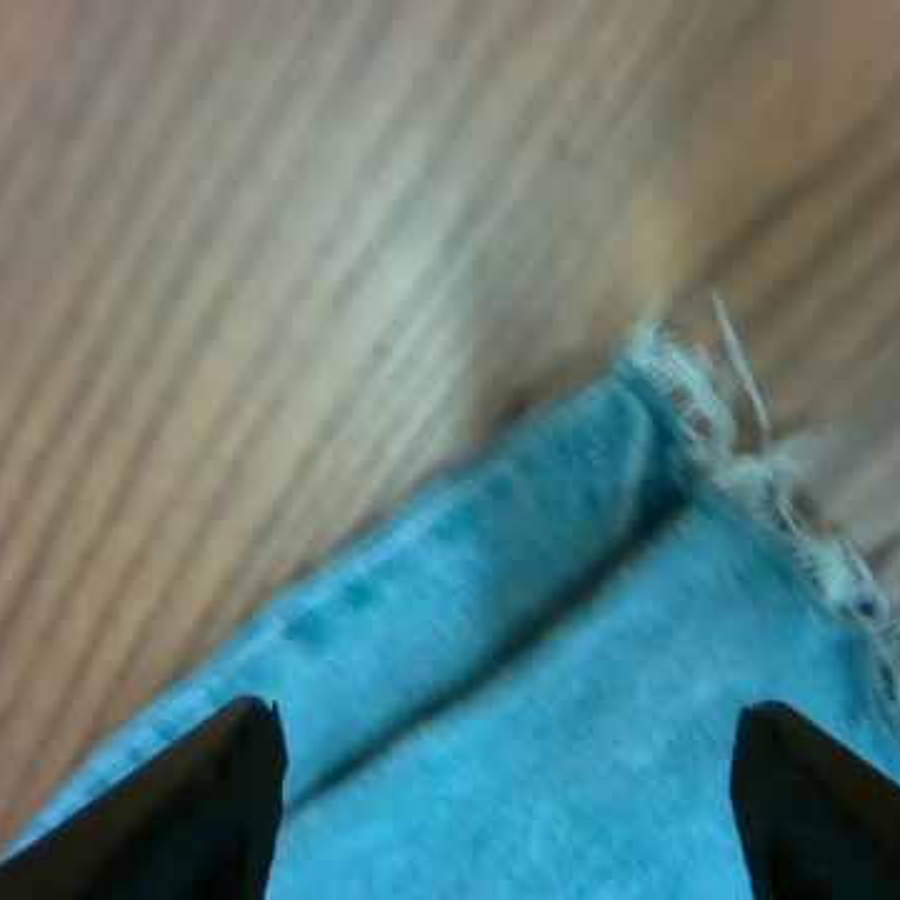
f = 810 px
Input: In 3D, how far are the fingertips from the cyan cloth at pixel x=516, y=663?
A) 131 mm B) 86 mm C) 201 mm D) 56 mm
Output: B
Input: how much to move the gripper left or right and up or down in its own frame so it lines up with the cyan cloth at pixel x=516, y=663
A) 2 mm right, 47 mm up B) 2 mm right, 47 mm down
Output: B
